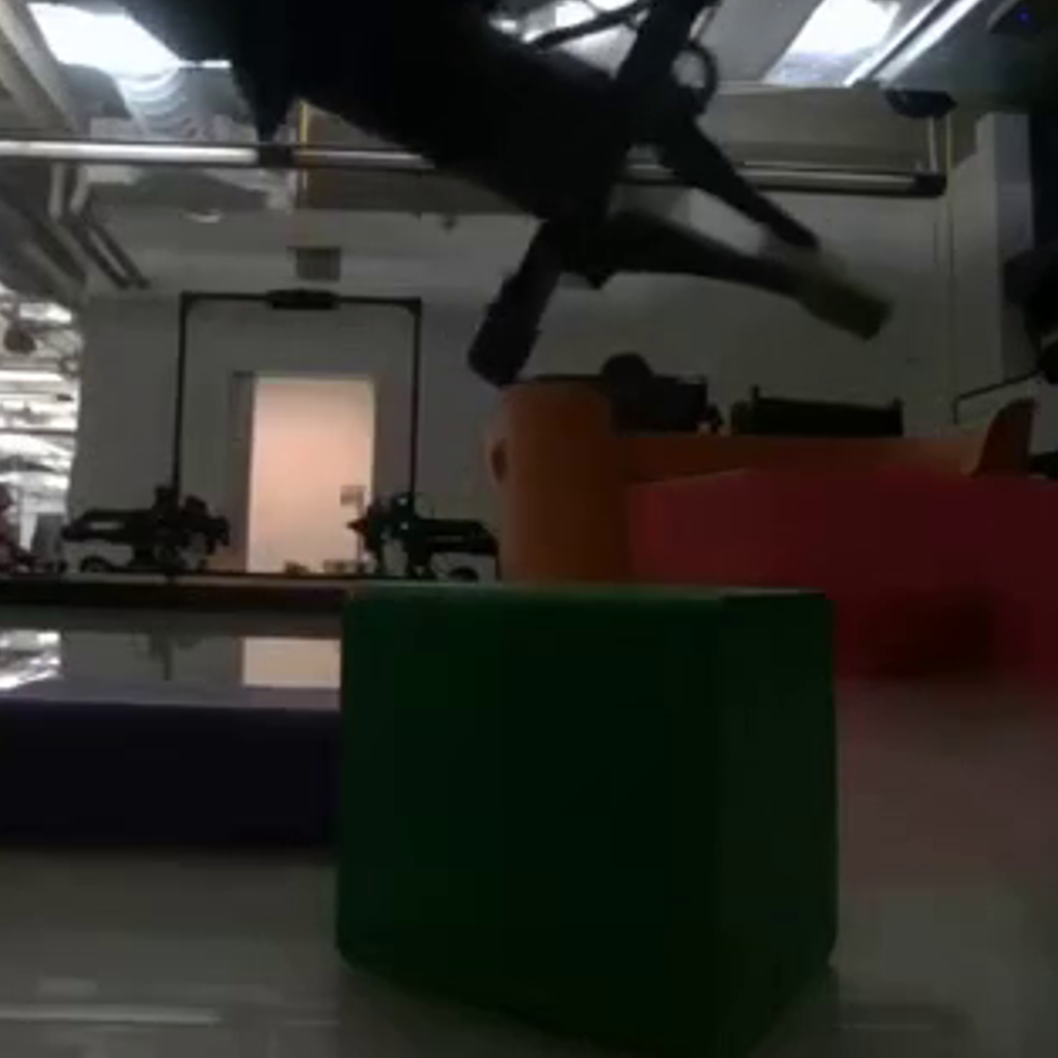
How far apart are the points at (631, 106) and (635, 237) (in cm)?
4.6
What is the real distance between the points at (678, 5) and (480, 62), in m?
0.07
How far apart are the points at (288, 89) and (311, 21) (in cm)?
2.7
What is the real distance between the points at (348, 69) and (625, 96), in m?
0.10
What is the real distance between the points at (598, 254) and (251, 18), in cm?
16.1
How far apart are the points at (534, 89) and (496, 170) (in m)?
0.03
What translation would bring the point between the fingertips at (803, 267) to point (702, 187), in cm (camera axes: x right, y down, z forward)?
-4.5, -2.4, -2.4
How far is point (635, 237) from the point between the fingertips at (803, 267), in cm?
7.0
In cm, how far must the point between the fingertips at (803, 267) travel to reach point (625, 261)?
7.1
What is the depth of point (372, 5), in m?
0.39
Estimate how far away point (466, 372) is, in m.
0.43
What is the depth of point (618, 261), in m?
0.40
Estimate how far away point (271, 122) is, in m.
0.41
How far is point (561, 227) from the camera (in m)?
0.42
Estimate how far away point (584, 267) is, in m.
0.41
